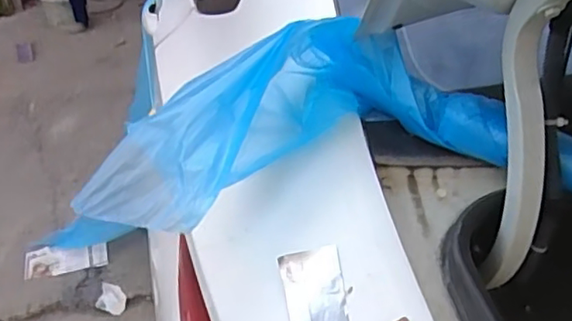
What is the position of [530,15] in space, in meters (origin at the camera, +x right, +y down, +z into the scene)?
(0.180, -0.107, 0.428)

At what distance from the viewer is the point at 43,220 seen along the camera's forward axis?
220.1 cm

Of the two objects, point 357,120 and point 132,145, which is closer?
point 132,145

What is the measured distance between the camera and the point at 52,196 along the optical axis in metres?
2.32

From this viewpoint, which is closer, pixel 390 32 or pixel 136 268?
pixel 390 32

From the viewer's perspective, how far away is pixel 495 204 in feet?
1.73

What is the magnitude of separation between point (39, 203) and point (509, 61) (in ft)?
7.01

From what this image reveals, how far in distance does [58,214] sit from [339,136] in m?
1.88

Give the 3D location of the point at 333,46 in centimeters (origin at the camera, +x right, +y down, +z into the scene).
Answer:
(4.7, -11.2, 58.3)

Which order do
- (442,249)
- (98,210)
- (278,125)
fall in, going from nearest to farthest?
(98,210), (442,249), (278,125)

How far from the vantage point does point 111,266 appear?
196.3 cm

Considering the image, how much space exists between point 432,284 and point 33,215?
2026 mm

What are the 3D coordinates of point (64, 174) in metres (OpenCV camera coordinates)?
(-0.858, 0.053, 2.357)

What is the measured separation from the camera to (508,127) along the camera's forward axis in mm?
502

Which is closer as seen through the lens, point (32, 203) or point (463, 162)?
point (463, 162)

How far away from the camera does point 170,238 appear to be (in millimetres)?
1782

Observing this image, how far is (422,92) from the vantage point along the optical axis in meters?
0.56

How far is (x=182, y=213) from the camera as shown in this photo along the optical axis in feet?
1.57

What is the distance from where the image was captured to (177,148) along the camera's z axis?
49.7 centimetres

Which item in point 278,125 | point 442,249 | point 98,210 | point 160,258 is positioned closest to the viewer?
point 98,210

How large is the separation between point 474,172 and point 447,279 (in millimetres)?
120

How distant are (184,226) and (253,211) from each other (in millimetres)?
121

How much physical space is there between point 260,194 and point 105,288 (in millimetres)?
1502
